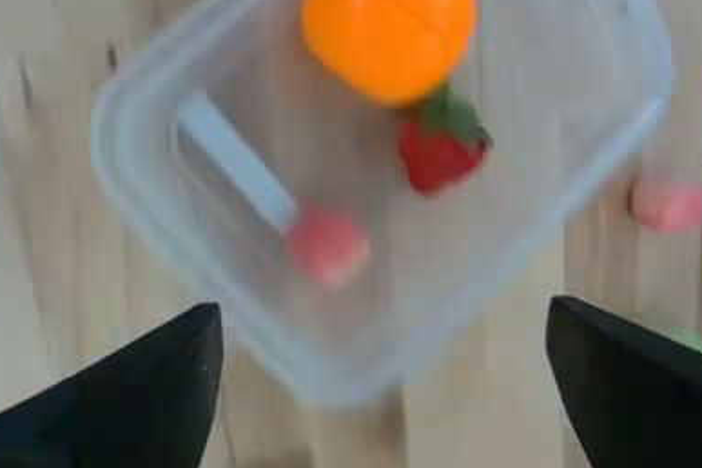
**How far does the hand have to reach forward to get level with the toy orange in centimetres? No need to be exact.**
8

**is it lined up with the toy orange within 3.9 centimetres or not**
no

